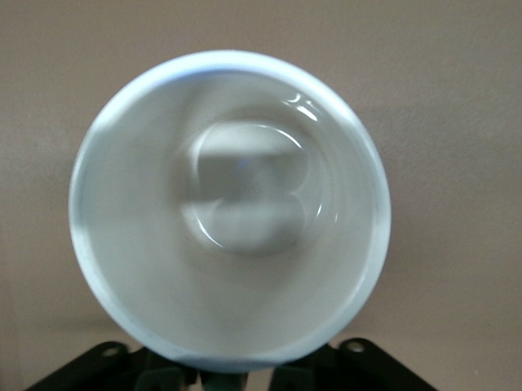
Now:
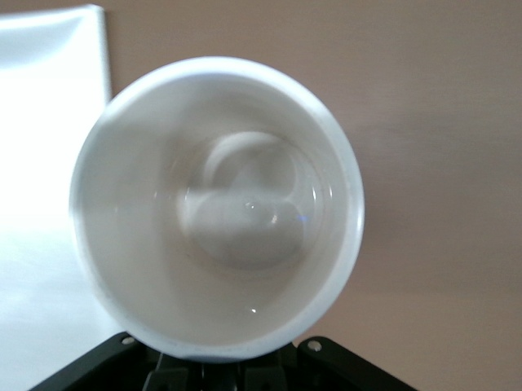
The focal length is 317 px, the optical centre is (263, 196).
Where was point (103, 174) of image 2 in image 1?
moved
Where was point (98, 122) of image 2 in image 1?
moved
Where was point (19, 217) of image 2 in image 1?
out of view
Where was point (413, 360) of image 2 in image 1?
hidden
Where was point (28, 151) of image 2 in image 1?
out of view
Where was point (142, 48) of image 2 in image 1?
out of view
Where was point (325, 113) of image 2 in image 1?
moved
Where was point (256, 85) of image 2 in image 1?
moved
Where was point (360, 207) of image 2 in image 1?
moved
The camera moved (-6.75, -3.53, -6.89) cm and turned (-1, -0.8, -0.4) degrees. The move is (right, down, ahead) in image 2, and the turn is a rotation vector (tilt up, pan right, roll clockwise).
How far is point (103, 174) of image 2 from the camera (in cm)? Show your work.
In image 1: it moved, so can't triangulate
Depth by eye ≈ 10.8 cm
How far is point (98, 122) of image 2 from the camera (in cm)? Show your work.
In image 1: it moved, so can't triangulate
Depth by eye ≈ 9.6 cm
